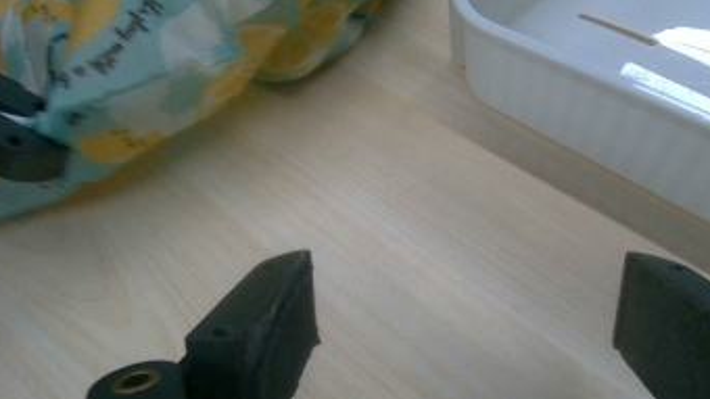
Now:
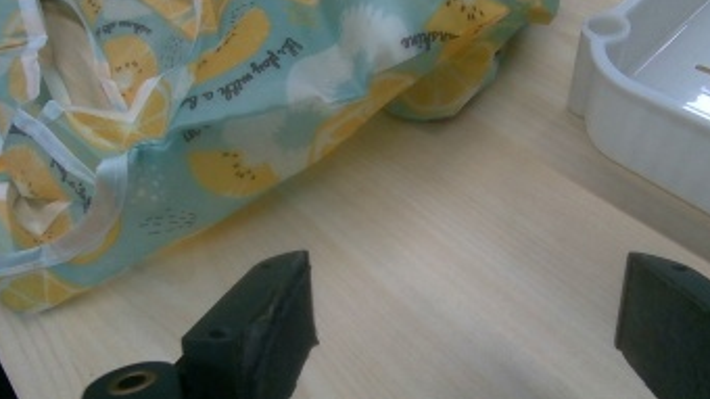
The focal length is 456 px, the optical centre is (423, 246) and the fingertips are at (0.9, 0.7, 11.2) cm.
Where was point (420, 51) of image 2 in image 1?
out of view
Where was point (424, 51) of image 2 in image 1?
out of view
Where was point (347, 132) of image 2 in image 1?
[234, 89]
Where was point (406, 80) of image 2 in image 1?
[272, 30]
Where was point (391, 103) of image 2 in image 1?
[269, 55]
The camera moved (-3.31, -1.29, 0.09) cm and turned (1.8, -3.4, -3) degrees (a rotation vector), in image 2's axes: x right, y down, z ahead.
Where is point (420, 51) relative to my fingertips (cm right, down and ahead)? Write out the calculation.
Match in image 1: out of view, so can't triangulate
Depth ~ 15.5 cm
Right of the camera = (x - centre x) * depth / focal length = (420 - 423) * 15.5 / 456 = -0.1 cm
Down from the camera = (y - centre y) * depth / focal length = (51 - 246) * 15.5 / 456 = -6.6 cm
Offset = (right, down, depth) - fingertips = (-0.1, -6.6, 15.5) - (0.9, 0.7, 11.2) = (-1.0, -7.3, 4.3) cm
Between the fingers? no
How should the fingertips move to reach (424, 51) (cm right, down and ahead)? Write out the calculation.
Match in image 1: out of view, so can't triangulate
Depth ~ 15.6 cm
Right of the camera = (x - centre x) * depth / focal length = (424 - 423) * 15.6 / 456 = 0.0 cm
Down from the camera = (y - centre y) * depth / focal length = (51 - 246) * 15.6 / 456 = -6.7 cm
Offset = (right, down, depth) - fingertips = (0.0, -6.7, 15.6) - (0.9, 0.7, 11.2) = (-0.9, -7.4, 4.4) cm
Between the fingers? no
